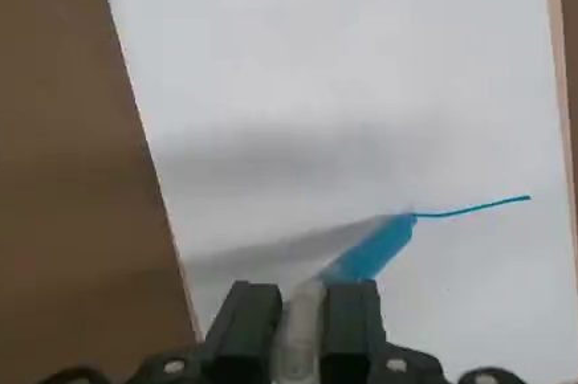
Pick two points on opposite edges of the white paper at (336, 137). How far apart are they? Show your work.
Actual size ~ 22.1 cm
Opposite edges: (152, 157), (566, 114)
Size in the image = sqrt((566 - 152)**2 + (157 - 114)**2) = 416 px
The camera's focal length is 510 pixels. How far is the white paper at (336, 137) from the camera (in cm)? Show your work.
Depth = focal length * actual size / size in the image = 510 * 22.1 / 416 = 27.1 cm
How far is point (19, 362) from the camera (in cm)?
26.1
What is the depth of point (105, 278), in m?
0.260
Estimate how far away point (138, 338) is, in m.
0.268
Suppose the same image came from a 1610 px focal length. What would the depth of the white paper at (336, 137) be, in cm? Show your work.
Depth = focal length * actual size / size in the image = 1610 * 22.1 / 416 = 85.5 cm
